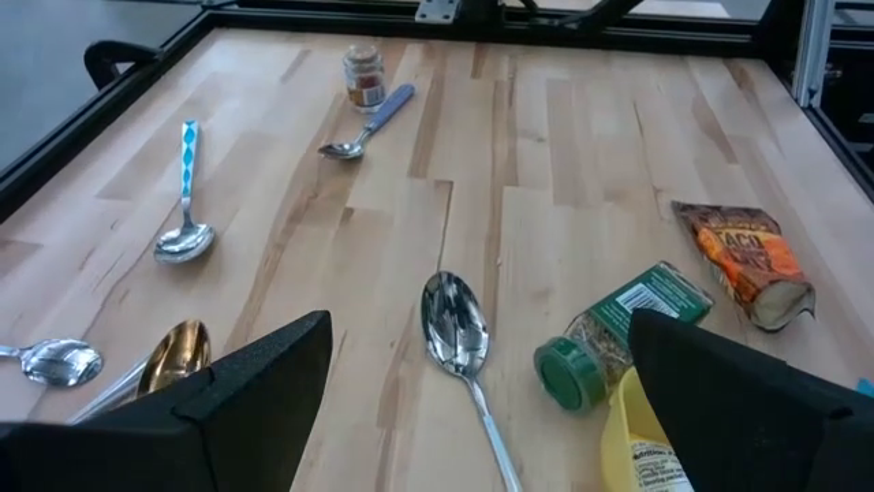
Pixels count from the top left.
If the image is given a quarter turn counterclockwise, would the spoon at 335,151 end up below or above the orange snack packet at 742,243?
=> below
If columns are counted from the image's right edge, is the spoon at 335,151's column number minus the green spice jar at 583,360's negative or positive?
=> positive
Stretching a string straight from the camera to each, which of the green spice jar at 583,360 or the spoon at 335,151 needs less string?
=> the green spice jar
Which way should the gripper drift, left or right, to steer clear of the green spice jar at 583,360?
=> left
If an editor dragged the two together until they overlapped, respecting occlusion by depth, which of the spoon at 335,151 or the green spice jar at 583,360 would get covered?
=> the spoon
